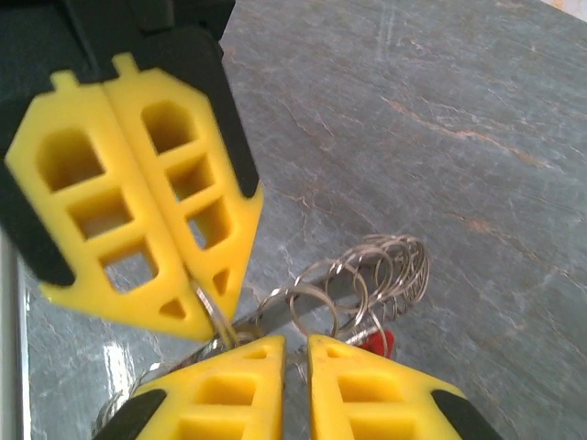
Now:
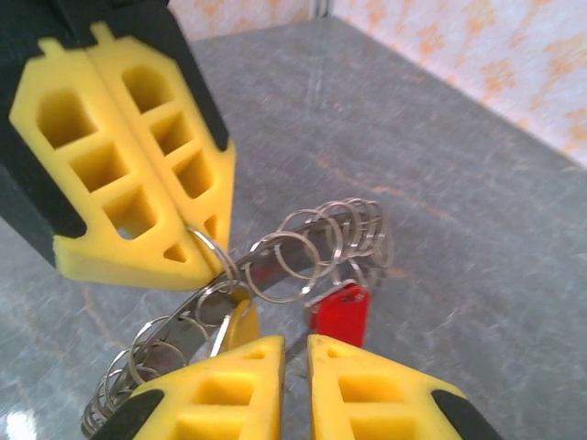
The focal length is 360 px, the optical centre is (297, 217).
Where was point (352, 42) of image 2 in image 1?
out of view
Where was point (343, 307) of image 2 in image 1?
moved
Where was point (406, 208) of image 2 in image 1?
[496, 155]
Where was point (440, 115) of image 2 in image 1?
[542, 47]
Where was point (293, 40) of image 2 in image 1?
out of view
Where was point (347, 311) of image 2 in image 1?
moved
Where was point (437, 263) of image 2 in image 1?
[532, 217]
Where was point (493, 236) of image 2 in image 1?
out of view
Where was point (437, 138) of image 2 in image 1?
[537, 74]
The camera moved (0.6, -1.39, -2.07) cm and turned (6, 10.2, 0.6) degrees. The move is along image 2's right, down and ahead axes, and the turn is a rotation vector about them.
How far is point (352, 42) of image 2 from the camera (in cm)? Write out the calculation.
Same point in image 1: out of view, so can't triangulate
Depth ≈ 67.6 cm
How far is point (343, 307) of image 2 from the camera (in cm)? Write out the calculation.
Same point in image 1: it moved, so can't triangulate
Depth ≈ 13.2 cm
